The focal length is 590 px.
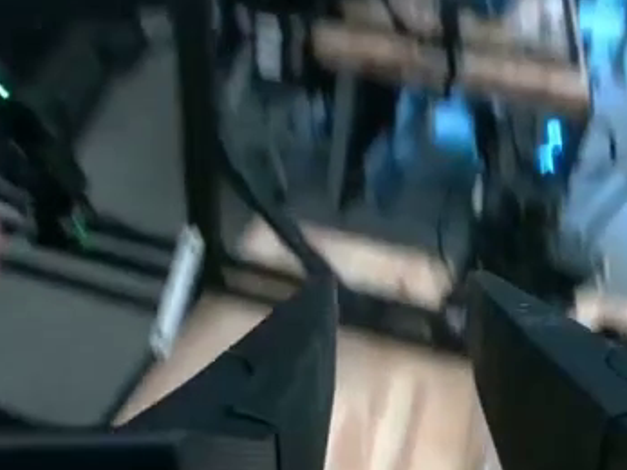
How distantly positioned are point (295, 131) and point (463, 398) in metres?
1.42

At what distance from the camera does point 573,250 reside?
0.48 m

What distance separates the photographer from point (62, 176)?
0.79 metres

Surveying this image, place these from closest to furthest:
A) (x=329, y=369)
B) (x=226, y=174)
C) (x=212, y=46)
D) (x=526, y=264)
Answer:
(x=329, y=369) < (x=526, y=264) < (x=212, y=46) < (x=226, y=174)

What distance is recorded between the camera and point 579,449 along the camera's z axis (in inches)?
2.58

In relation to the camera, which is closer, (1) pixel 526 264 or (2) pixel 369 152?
(1) pixel 526 264

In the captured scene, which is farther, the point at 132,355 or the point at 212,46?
the point at 132,355

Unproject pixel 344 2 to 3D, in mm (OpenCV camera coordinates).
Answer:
(91, -679, 1675)

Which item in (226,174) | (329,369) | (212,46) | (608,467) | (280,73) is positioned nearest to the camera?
(608,467)

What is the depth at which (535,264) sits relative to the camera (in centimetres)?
48.7

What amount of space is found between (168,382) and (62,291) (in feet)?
0.74

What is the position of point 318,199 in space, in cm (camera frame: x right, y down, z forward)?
(2.1, -11.4, 186.5)

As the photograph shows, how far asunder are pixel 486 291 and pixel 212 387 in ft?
0.17

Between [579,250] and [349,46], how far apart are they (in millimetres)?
1245

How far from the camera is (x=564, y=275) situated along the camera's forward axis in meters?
0.47

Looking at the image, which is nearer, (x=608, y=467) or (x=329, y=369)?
(x=608, y=467)

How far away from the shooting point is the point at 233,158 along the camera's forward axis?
2.256 feet

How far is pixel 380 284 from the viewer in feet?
2.72

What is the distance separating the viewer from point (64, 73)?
0.78 metres

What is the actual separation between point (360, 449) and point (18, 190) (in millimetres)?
487

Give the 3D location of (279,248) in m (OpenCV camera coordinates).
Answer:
(-0.048, 0.019, 0.872)

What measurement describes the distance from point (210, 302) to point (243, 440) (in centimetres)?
76.4

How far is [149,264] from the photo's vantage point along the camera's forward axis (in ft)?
2.76
